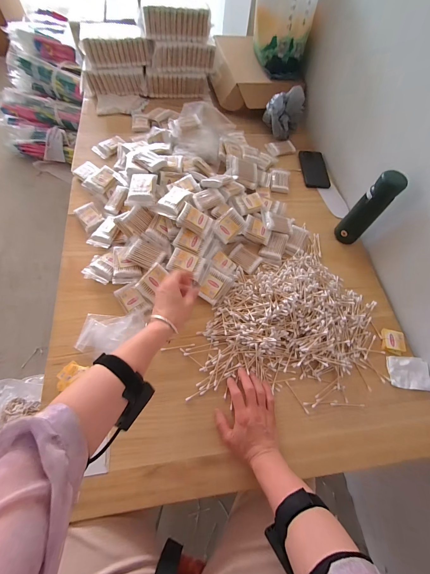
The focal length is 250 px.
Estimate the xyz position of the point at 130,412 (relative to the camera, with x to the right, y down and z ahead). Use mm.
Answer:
(-116, 171, 341)

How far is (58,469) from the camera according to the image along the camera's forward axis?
0.22 meters

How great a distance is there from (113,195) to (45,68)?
128.5cm

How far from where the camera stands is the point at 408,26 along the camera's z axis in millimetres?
507

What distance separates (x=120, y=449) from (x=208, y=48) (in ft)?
3.69

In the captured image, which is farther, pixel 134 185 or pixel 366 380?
pixel 134 185

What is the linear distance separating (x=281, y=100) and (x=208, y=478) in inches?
37.63

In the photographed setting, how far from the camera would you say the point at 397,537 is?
0.57 meters

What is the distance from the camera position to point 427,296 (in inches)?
19.57

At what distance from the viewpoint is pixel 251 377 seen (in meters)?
0.48

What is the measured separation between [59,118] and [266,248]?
58.64 inches

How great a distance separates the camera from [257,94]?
2.624 feet

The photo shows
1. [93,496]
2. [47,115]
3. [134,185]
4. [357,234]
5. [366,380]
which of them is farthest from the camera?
[47,115]

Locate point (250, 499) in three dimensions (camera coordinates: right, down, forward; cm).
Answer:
(6.5, 38.6, 45.4)

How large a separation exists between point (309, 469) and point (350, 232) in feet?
1.69

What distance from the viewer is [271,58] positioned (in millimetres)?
788

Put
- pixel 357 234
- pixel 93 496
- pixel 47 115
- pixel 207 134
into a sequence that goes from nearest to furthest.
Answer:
pixel 93 496 < pixel 357 234 < pixel 207 134 < pixel 47 115

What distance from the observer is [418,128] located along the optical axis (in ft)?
1.63

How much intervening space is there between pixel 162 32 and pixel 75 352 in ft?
3.13

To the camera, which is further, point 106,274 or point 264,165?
point 264,165

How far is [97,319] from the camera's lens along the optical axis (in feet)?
1.64

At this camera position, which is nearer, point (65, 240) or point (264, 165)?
point (65, 240)

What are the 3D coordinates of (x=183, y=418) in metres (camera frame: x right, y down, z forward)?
(-0.058, 0.244, 0.462)
